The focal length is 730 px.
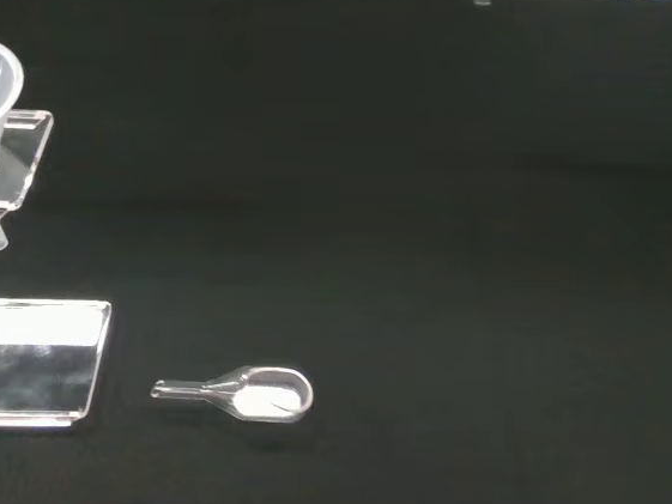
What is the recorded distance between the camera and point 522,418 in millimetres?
505

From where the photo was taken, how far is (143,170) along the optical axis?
0.65 meters

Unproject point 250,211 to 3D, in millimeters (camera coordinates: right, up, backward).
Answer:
(-72, 35, -622)

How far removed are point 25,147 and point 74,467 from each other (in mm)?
203

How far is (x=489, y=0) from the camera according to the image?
895 millimetres

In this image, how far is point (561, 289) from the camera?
1.928ft

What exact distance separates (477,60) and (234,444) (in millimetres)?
519

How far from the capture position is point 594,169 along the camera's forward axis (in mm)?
692

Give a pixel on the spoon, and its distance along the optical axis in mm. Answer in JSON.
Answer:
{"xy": [244, 393], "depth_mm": 495}

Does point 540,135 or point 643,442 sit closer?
point 643,442

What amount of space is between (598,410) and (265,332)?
0.795 feet

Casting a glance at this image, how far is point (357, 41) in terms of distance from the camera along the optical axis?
81.5 centimetres

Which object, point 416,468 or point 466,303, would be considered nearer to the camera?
point 416,468

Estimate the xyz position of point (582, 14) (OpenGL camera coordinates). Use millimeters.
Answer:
(298, 287, -889)

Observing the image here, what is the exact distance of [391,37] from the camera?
82.5 centimetres

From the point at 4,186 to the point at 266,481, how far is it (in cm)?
23.5

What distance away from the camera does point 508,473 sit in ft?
1.56

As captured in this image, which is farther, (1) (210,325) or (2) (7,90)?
(1) (210,325)
